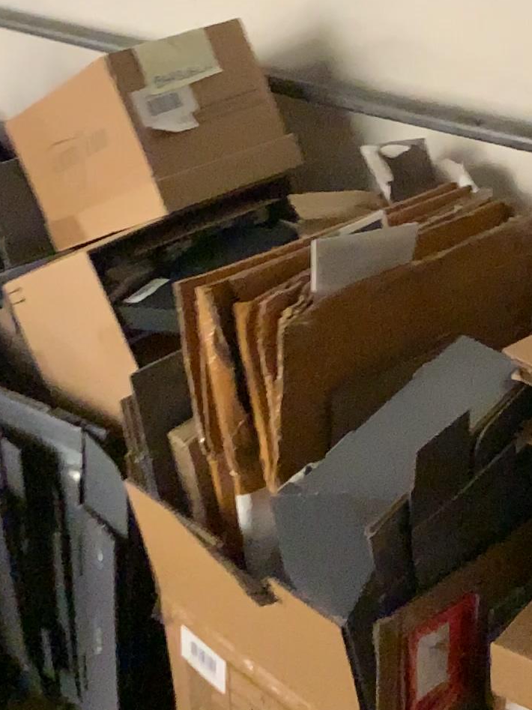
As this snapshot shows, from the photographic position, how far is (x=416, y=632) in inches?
53.4

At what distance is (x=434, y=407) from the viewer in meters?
1.33

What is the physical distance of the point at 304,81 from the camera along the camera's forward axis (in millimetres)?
1960

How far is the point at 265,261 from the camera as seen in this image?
4.85 feet

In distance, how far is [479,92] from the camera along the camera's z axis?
1.72 m

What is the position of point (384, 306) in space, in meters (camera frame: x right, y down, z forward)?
(0.14, -0.06, 1.44)

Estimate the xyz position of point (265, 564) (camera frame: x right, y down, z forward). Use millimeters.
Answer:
(1, 263, 1523)

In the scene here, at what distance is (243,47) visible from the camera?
1930 mm

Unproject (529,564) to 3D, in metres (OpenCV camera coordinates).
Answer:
(0.33, 0.26, 1.47)

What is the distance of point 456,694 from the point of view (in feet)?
4.70

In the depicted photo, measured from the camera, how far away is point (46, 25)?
2.45m

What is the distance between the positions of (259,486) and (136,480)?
36 cm

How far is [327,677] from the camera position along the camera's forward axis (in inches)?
55.1
